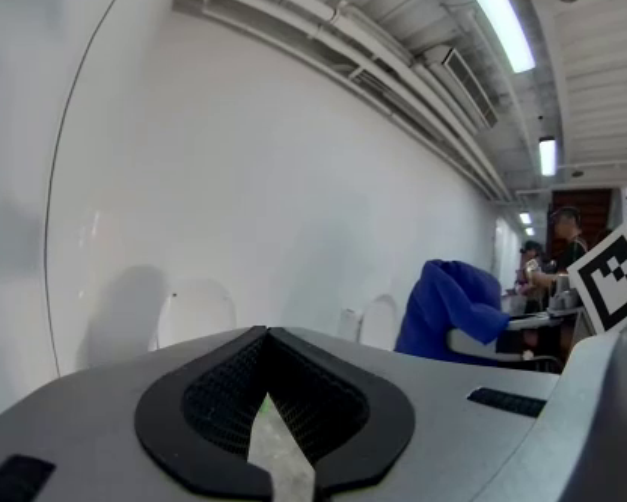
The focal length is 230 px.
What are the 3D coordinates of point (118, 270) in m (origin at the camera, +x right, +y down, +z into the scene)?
(-1.069, 0.148, 0.984)

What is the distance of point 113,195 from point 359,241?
6.384 ft

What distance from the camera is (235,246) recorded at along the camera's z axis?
1411 millimetres

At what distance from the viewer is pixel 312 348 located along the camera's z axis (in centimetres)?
9.2

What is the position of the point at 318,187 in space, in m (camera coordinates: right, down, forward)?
(0.051, -0.497, 1.762)

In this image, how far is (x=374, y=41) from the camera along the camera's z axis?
1.270m

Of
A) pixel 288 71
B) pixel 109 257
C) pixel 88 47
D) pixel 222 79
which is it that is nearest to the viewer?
pixel 88 47

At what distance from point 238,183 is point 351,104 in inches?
54.36

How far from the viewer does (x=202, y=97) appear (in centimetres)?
110.6

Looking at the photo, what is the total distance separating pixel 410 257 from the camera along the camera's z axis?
2747mm

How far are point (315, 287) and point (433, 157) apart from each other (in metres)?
2.519

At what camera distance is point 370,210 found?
217.6 cm

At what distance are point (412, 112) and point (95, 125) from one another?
9.416 ft

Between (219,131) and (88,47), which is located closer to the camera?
(88,47)

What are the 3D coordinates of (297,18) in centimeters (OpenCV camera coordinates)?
(-2.0, -155.7, 108.2)

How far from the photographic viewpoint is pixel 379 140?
2.174 meters

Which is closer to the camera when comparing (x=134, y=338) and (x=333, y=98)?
(x=134, y=338)

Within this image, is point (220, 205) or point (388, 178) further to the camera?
point (388, 178)

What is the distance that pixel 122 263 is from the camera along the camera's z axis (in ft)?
3.265

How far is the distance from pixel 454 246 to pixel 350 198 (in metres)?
2.625

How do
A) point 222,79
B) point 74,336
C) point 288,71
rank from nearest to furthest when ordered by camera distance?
point 74,336 → point 222,79 → point 288,71

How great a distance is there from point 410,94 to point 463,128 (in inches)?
37.95

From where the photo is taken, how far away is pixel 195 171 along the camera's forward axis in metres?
1.170
